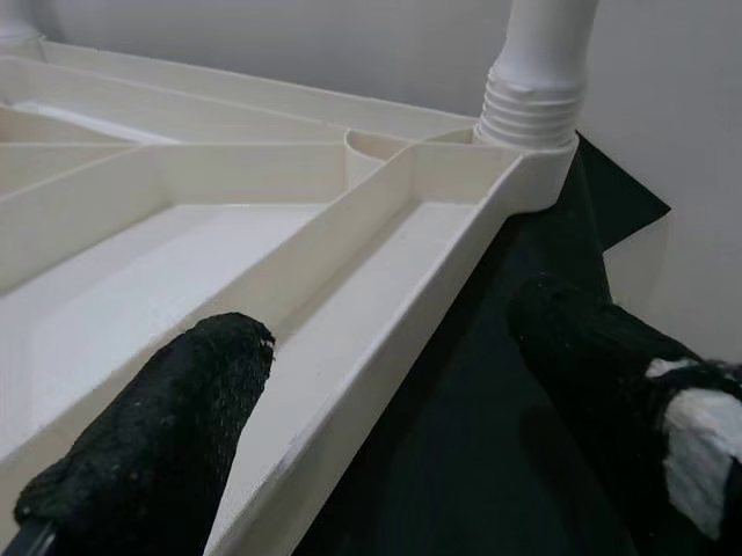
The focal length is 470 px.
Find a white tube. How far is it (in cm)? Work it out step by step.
Position in the image: (535, 93)
Edge pixels: (497, 60), (586, 81)
Size in pixels = sqrt((586 - 497)^2 + (81 - 60)^2) = 91 px
True size ≈ 4.5 cm
Distance from the camera = focal length * true size / size in pixels = 470 * 4.5 / 91 = 23.2 cm
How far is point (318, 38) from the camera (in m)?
0.435
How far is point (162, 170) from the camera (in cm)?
24.2
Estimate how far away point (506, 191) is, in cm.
21.9
